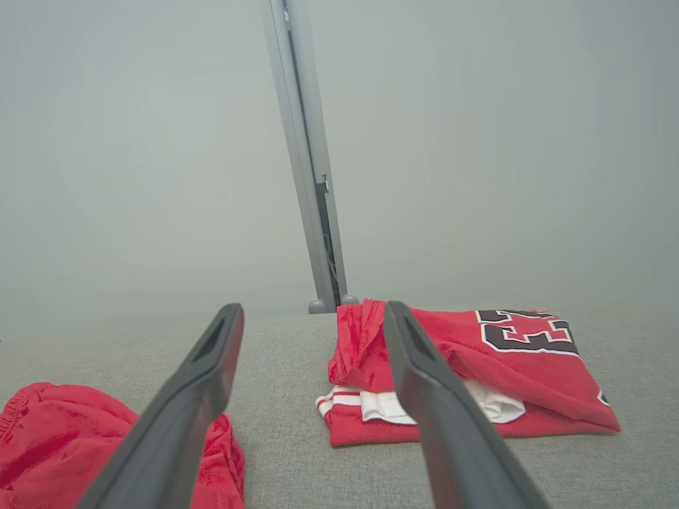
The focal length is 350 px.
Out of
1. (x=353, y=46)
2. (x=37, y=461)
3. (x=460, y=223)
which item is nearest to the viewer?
(x=37, y=461)

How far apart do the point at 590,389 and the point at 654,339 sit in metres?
0.145

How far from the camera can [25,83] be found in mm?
628

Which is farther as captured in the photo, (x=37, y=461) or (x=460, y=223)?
(x=460, y=223)

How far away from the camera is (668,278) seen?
2.257 feet

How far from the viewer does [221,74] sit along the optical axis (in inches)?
24.16

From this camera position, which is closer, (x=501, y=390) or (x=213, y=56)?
(x=501, y=390)

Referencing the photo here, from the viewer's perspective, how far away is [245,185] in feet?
2.265

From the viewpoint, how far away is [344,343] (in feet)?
1.058

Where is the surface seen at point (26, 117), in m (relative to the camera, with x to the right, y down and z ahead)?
(-0.644, -0.283, 0.654)

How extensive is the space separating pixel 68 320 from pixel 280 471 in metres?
0.901

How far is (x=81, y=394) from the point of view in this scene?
11.49 inches

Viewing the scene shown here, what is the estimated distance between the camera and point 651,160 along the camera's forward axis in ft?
1.998

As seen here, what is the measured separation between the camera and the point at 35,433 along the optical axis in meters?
0.249

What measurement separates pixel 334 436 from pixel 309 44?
60.2cm

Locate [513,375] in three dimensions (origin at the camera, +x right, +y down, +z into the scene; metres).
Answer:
(0.125, 0.087, 0.265)

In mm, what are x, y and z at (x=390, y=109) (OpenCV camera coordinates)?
(90, -255, 627)

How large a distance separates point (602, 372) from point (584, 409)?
0.268 ft

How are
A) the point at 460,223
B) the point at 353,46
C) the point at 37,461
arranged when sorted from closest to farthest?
the point at 37,461
the point at 353,46
the point at 460,223

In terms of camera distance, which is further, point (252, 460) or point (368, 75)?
point (368, 75)

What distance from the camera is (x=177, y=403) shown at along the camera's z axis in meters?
0.069

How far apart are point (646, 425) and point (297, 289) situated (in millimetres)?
604

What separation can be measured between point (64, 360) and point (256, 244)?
0.394 metres
